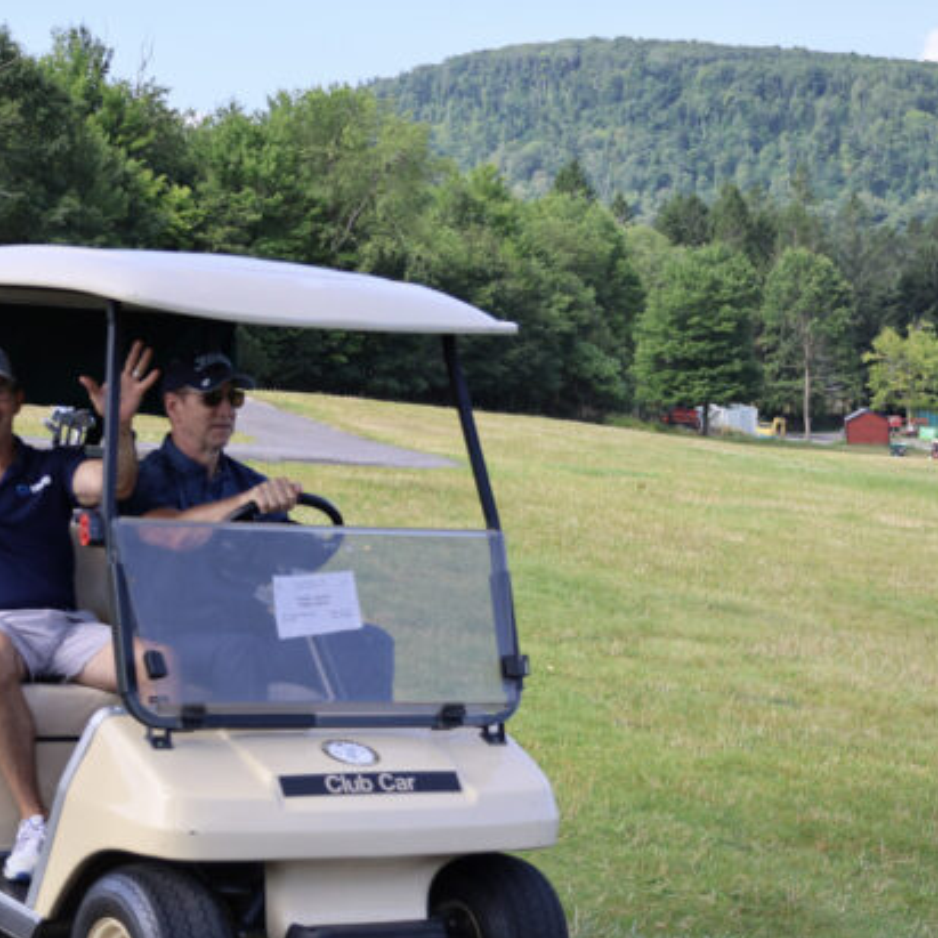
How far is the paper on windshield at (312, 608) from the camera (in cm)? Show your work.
Endpoints: (272, 605), (361, 606)
True span ≈ 25.1 cm
Span in pixels = √((361 − 272)² + (606 − 605)²) = 89 px
Focal length ≈ 1990 px
Depth = focal length × true span ÷ span in pixels = 1990 × 25.1 ÷ 89 = 561.2 cm
